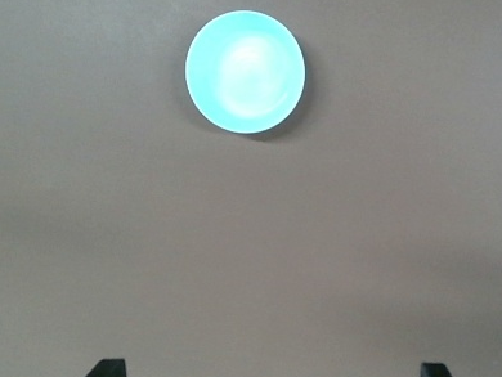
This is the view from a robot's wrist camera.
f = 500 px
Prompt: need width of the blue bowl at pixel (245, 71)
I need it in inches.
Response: 4.8

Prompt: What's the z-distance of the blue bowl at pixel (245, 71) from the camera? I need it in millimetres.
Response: 530

